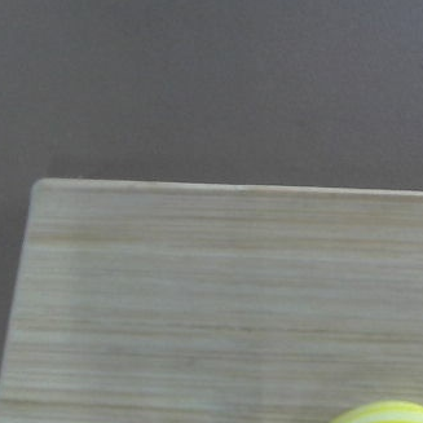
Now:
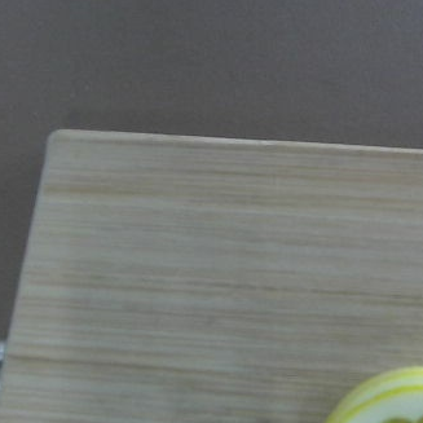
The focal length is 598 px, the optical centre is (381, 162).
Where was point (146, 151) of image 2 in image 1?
[127, 199]
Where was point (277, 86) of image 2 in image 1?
[253, 128]
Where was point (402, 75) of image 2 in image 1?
[373, 115]
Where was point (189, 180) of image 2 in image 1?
[168, 225]
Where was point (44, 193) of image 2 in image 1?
[29, 242]
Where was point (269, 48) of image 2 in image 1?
[245, 91]
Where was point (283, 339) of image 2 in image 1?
[262, 377]
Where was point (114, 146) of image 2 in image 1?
[96, 194]
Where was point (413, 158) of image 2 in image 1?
[382, 199]
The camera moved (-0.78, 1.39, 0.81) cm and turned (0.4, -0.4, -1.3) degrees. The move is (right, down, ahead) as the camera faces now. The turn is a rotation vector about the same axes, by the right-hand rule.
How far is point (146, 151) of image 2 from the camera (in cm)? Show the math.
Same point in image 1: (127, 199)
Lens distortion: small
With the camera's turn undone = (127, 199) rotated by (-0.4, 0.4, 1.3) degrees = (131, 197)
Parallax in y = 197 - 151 = 46 px
Pixels from centre = 197 - 162 = 35 px
Depth = (focal length × move down - pixels from centre × move ahead) / parallax = (598 × 1.39 - 35 × 0.81) / 46 = (831.22 - 28.35) / 46 = 802.87 / 46 = 17.5 cm
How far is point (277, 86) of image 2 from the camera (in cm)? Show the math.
Same point in image 1: (253, 128)
Lens distortion: small
With the camera's turn undone = (253, 128) rotated by (-0.4, 0.4, 1.3) degrees = (258, 129)
Parallax in y = 129 - 86 = 43 px
Pixels from centre = 129 - 162 = -33 px
Depth = (focal length × move down - pixels from centre × move ahead) / parallax = (598 × 1.39 - (-33) × 0.81) / 43 = (831.22 - (-26.73)) / 43 = 857.95 / 43 = 20.0 cm
